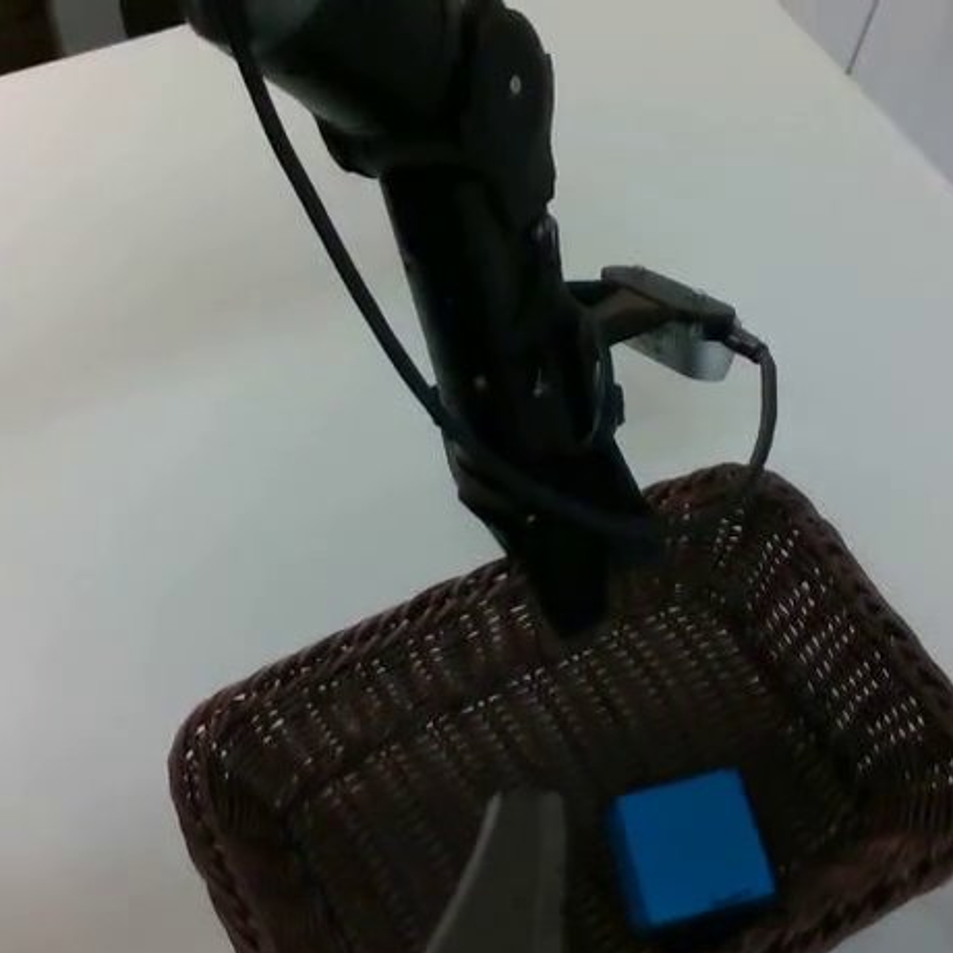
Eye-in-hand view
At which pixel can you see the basket, and how far away, in cm? Format: JSON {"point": [226, 732], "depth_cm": 49.8}
Could you tell me whether the large blue block would fit into a gap 4 centimeters wide? Format: JSON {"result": false}
